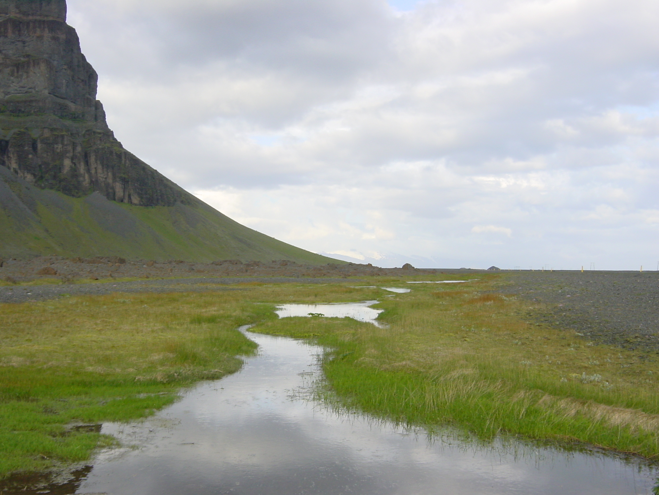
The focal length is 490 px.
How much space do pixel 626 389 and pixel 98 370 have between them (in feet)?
65.9

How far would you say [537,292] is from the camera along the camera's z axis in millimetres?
55686

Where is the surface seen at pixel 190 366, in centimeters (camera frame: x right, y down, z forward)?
(-623, 531, 2203)

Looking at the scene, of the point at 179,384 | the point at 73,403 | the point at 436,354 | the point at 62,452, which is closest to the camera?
the point at 62,452

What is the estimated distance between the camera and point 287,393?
1904cm

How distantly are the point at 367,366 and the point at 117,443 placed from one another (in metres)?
11.9

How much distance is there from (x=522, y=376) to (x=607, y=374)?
12.1 feet

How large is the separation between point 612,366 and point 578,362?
51.2 inches

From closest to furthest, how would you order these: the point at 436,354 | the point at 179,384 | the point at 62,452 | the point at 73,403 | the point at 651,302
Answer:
the point at 62,452
the point at 73,403
the point at 179,384
the point at 436,354
the point at 651,302

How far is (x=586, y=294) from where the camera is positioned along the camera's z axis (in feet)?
157

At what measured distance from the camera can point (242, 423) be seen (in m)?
15.3

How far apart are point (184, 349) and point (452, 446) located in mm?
15045

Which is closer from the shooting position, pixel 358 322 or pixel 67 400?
pixel 67 400

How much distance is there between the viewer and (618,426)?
14.1 meters

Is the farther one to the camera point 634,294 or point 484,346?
point 634,294

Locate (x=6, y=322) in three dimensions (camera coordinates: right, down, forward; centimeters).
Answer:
(-1975, 457, 3006)

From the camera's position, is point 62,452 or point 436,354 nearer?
point 62,452

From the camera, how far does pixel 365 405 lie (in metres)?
17.3

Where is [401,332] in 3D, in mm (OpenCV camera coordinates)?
(4600, 5466, 31623)

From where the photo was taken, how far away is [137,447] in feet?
42.6

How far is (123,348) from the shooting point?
24.8 m

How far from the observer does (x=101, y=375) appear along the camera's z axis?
1965 centimetres

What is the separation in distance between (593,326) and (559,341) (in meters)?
4.77
